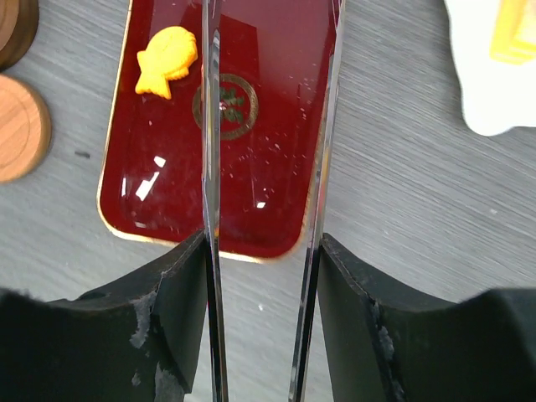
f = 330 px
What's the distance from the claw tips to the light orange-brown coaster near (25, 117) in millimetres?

Right now, the light orange-brown coaster near (25, 117) is 244 mm from the gripper tips.

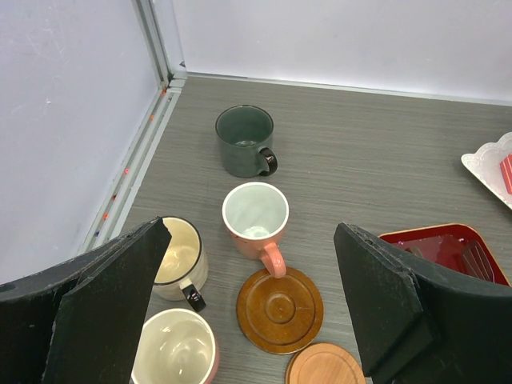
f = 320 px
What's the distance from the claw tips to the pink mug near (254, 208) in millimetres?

Right now, the pink mug near (254, 208) is 286 mm from the gripper tips.

